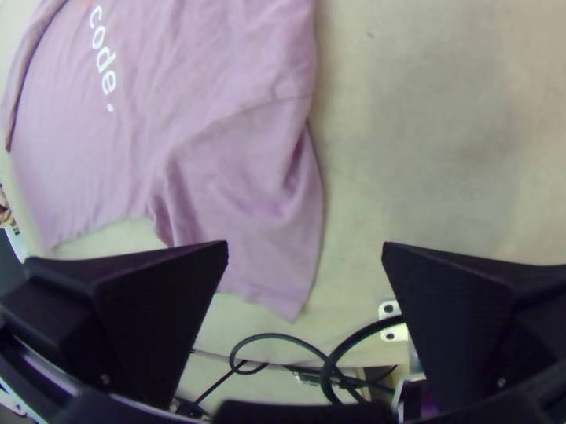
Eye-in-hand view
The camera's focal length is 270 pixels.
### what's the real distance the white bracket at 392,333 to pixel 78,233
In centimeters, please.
40.1 cm.

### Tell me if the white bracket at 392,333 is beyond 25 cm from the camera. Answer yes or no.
No.

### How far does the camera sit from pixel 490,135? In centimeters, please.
11.5 cm.

